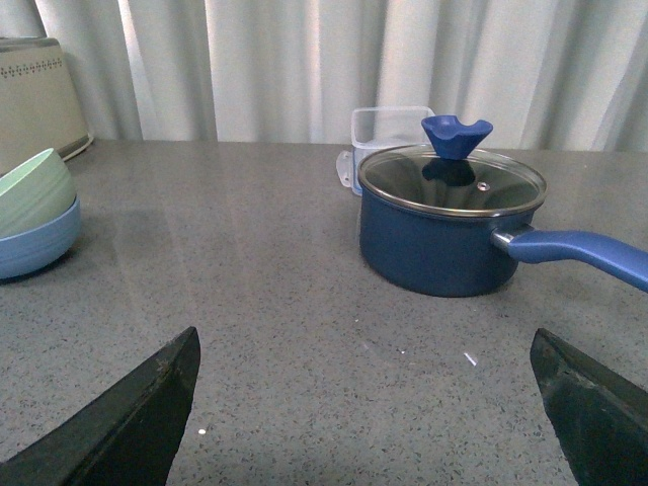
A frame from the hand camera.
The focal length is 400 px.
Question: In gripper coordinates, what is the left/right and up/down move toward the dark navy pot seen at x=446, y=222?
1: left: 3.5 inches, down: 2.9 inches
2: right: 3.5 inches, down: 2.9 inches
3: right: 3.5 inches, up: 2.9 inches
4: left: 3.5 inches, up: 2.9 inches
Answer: 2

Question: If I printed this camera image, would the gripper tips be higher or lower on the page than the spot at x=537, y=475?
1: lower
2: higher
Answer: 2

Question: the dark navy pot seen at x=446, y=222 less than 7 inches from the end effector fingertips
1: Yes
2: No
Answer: 2

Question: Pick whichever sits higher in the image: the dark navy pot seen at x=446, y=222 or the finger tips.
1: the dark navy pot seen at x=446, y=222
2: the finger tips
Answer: 1

